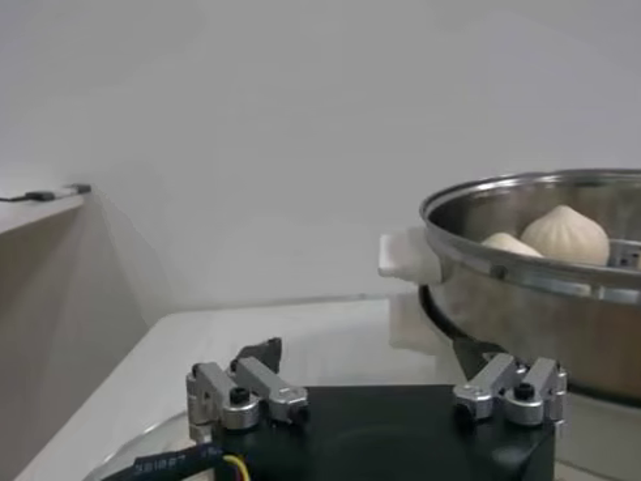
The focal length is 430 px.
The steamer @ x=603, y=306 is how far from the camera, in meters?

0.198 m

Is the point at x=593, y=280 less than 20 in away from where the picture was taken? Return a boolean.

true

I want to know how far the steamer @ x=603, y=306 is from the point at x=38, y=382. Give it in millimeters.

900 mm

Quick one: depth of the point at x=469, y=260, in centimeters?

25.6 cm

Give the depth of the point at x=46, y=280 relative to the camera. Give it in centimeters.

72.8 cm

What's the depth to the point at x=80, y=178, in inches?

26.6 in

